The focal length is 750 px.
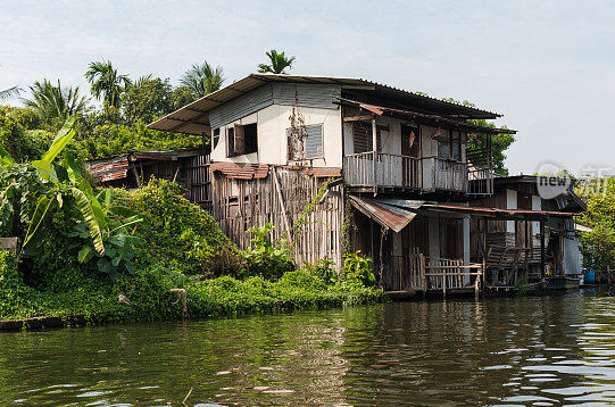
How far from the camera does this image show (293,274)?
21488 mm

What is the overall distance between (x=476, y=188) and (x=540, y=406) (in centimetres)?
2516

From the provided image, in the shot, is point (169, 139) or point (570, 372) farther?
point (169, 139)

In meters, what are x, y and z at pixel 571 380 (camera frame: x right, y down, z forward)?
(2.71, 1.81, 7.71)

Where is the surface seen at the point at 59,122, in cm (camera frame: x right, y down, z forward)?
(-1286, -423, 3956)

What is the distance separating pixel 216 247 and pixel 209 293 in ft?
13.2

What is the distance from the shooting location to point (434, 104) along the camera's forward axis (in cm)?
2721

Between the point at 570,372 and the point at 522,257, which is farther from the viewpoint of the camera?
the point at 522,257

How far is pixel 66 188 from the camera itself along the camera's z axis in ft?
51.5

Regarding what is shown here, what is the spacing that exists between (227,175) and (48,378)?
1575cm

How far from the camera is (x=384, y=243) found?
81.4ft

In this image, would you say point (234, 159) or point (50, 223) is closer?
point (50, 223)

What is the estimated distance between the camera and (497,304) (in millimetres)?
21215

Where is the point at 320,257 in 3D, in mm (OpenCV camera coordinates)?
(382, 1626, 22826)

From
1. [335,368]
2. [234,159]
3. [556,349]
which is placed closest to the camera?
[335,368]

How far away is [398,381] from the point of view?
25.1 feet

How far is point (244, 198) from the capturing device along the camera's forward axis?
78.9ft

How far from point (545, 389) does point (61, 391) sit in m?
4.68

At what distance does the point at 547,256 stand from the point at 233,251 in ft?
61.6

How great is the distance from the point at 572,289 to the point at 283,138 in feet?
49.4

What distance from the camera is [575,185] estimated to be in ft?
136

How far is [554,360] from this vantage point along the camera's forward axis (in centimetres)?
917

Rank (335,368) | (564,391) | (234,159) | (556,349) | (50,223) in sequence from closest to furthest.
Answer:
(564,391) → (335,368) → (556,349) → (50,223) → (234,159)
